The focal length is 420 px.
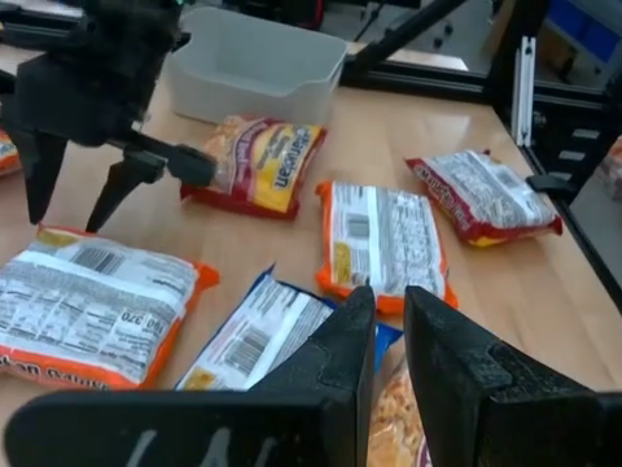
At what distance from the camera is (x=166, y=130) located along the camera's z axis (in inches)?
18.63

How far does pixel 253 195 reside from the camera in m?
0.381

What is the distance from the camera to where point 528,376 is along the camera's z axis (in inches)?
2.29

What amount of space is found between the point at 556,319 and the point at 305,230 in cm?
23.2

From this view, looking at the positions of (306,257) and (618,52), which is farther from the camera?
(618,52)

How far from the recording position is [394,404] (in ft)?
0.817

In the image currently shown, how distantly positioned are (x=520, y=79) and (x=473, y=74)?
0.104 metres

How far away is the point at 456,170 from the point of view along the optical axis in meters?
0.408

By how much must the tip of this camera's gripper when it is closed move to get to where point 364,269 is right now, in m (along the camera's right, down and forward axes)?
(0.020, 0.006, 0.204)

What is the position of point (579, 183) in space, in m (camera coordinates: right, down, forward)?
(0.478, -0.089, 0.701)

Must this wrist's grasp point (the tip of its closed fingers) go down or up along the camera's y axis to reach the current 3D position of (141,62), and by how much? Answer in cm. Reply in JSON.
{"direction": "up", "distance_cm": 13.5}

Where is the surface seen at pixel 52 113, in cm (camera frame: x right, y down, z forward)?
(-16.2, -7.6, 28.0)

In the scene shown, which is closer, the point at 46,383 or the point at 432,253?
the point at 46,383

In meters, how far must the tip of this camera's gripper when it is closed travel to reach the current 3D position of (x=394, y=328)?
0.196

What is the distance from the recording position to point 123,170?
0.320 metres

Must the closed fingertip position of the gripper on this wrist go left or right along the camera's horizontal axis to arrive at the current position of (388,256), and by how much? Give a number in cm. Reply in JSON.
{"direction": "right", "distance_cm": 4.0}

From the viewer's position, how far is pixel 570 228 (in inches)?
16.91

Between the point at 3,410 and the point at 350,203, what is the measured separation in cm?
27.2

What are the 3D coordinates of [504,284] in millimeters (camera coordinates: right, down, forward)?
(174, 46, 361)

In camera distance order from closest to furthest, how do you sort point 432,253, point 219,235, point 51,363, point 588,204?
1. point 51,363
2. point 432,253
3. point 219,235
4. point 588,204

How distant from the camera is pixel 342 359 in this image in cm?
6.7

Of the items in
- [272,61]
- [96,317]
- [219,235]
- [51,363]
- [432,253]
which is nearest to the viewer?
[51,363]

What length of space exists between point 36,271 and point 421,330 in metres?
0.275

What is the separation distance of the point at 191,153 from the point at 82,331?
14.0cm

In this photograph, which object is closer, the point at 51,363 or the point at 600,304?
the point at 51,363

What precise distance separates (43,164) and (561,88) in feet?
2.374

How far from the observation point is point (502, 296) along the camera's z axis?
1.153ft
